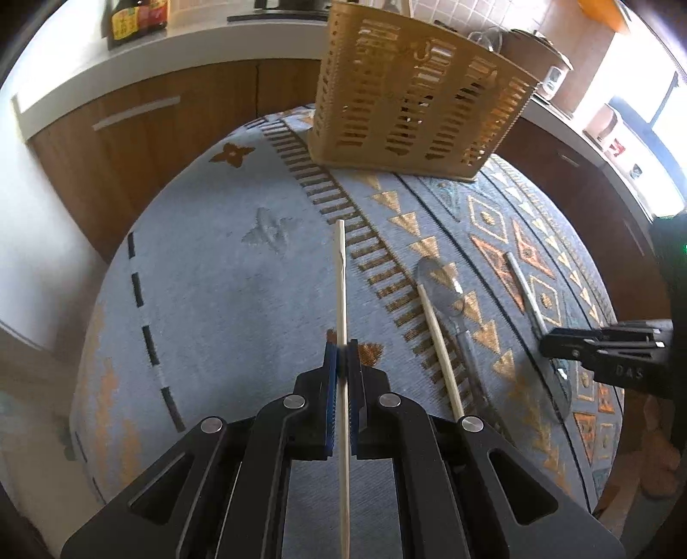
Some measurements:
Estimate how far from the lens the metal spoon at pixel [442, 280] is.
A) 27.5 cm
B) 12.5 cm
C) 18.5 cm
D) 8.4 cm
C) 18.5 cm
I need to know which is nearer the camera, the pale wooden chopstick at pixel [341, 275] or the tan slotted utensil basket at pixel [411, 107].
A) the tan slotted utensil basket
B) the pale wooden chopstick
B) the pale wooden chopstick
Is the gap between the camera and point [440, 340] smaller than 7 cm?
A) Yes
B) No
B) No
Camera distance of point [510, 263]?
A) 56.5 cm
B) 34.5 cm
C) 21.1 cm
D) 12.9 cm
C) 21.1 cm
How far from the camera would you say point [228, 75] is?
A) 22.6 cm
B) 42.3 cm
A) 22.6 cm
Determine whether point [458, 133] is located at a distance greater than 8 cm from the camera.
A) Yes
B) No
A) Yes
